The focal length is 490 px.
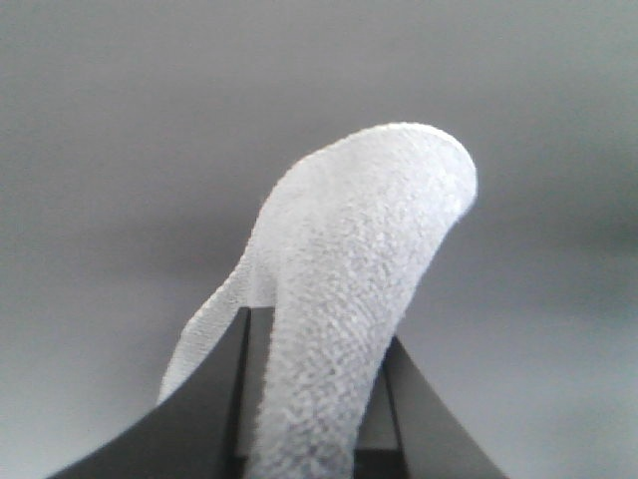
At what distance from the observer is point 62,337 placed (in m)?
0.277

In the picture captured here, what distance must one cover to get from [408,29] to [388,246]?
33.3cm

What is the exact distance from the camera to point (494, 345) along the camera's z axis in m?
0.333

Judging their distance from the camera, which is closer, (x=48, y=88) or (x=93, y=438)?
(x=93, y=438)

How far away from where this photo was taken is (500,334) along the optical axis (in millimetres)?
336

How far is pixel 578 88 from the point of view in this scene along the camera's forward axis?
0.412 meters

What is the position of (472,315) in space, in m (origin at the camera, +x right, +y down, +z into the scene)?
(0.111, 0.066, 0.335)

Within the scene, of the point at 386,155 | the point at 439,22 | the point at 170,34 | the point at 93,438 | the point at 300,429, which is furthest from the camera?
the point at 439,22

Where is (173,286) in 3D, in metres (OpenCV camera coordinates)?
(-0.081, 0.041, 0.297)

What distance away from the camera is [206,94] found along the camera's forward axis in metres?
0.339

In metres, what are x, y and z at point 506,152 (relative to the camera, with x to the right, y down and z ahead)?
(0.152, -0.051, 0.379)

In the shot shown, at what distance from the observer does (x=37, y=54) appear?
32.1cm

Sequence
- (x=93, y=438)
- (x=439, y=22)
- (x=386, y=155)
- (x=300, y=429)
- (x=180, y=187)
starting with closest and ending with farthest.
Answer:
(x=300, y=429) < (x=386, y=155) < (x=93, y=438) < (x=180, y=187) < (x=439, y=22)

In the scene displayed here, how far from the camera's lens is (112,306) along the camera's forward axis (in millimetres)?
287

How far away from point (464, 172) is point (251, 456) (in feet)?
0.279

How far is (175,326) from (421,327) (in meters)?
0.156

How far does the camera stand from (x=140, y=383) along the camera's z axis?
0.283 meters

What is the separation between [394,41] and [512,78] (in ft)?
0.335

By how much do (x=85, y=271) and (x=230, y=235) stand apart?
0.087 metres

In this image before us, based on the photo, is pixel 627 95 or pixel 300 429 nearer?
pixel 300 429

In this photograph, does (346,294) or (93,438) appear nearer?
(346,294)

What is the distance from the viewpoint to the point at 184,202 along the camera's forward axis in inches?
12.37

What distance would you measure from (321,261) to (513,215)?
0.303 m
